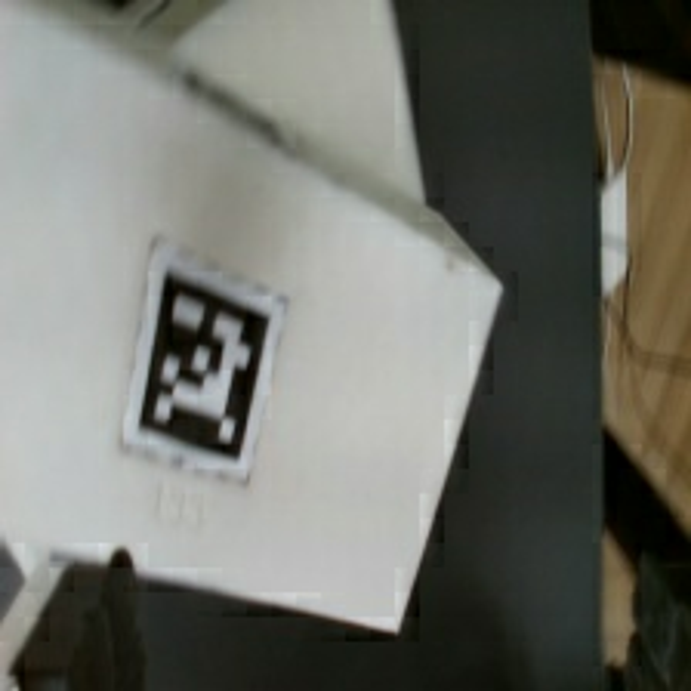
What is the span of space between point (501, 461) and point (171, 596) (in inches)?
9.19

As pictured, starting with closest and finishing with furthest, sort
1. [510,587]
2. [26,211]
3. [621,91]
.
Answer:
[26,211]
[510,587]
[621,91]

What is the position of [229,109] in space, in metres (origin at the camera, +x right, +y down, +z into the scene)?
(-0.022, -0.024, 0.089)

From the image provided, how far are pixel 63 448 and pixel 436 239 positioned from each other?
74 millimetres

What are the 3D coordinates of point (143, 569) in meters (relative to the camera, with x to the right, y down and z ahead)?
(-0.041, 0.025, 0.096)

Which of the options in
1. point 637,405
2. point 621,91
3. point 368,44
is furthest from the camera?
point 637,405

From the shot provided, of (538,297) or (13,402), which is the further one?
(538,297)

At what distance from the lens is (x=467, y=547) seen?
1.223ft

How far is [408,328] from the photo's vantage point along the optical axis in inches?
4.05

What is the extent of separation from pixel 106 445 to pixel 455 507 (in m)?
0.301

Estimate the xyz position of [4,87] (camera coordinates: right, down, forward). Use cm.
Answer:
(-5.1, -2.1, 7.1)

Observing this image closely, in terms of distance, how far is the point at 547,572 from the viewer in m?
0.411

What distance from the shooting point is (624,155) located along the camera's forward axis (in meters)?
1.396

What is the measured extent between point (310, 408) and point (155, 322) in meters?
0.031

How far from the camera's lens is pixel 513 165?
0.303 metres

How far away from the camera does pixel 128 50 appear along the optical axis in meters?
0.079

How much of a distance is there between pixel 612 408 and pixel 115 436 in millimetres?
1802

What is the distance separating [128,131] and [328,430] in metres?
0.049

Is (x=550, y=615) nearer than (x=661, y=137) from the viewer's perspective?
Yes

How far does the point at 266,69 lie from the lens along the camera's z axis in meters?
0.112

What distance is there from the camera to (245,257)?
89 millimetres

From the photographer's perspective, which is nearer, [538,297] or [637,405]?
[538,297]

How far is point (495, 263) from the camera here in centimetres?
31.7
